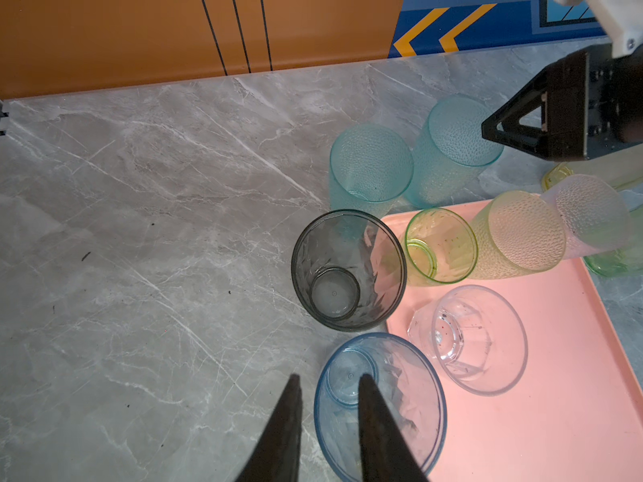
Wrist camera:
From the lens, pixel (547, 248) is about 24.2 centimetres away.
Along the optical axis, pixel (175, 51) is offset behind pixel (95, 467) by 12.4 centimetres.
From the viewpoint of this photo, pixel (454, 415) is 28.8 centimetres away.
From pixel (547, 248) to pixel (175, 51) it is 51.7 centimetres.
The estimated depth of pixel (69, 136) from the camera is 37.2 centimetres.
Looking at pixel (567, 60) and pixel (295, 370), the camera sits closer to pixel (567, 60).
